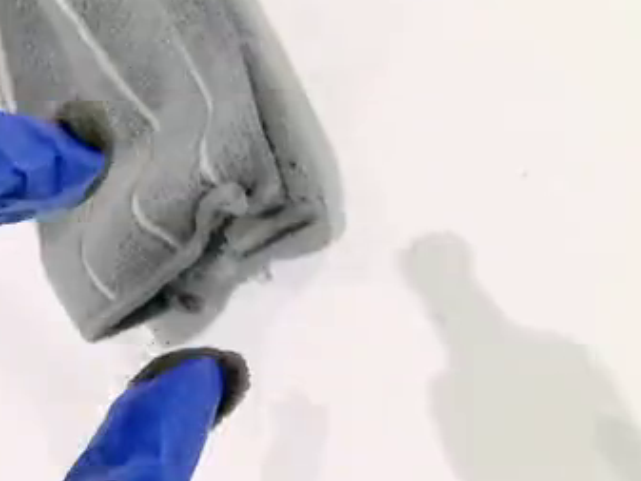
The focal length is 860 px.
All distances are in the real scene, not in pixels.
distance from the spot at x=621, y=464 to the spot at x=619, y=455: 0.2 centimeters
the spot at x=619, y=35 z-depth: 18.4 centimeters
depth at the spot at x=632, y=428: 19.8 centimeters
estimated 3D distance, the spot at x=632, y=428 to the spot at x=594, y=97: 7.4 centimeters
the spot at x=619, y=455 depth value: 20.0 centimeters
